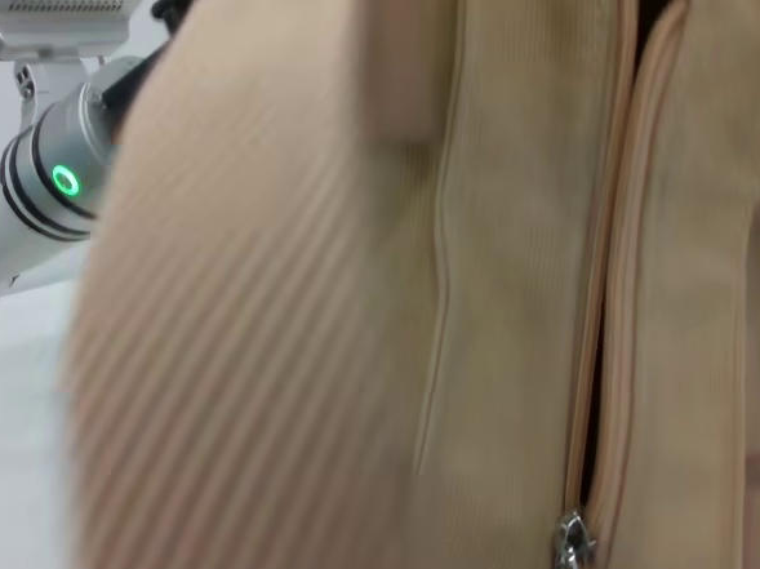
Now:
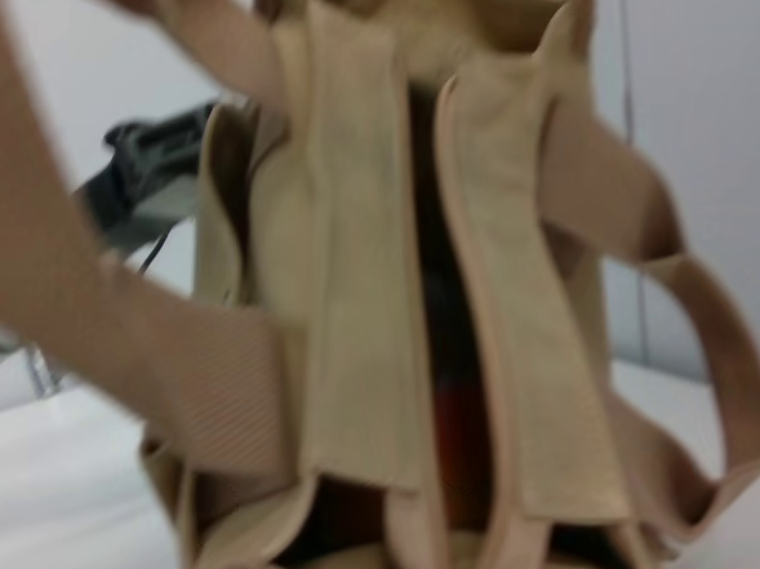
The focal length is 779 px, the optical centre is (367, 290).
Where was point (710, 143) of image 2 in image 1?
out of view
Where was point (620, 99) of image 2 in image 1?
out of view
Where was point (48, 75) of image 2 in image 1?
out of view
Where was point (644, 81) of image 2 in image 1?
out of view
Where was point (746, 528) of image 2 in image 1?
out of view
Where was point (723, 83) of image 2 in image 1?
out of view
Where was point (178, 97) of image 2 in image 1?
out of view
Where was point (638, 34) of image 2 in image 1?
out of view
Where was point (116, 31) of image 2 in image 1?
out of view
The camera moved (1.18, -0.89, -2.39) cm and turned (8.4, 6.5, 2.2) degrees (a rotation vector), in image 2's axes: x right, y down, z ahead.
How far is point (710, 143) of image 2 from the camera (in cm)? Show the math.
In image 1: out of view, so can't triangulate
Estimated depth ≈ 54.6 cm
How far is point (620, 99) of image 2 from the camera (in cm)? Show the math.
In image 1: out of view, so can't triangulate
Estimated depth ≈ 60.0 cm
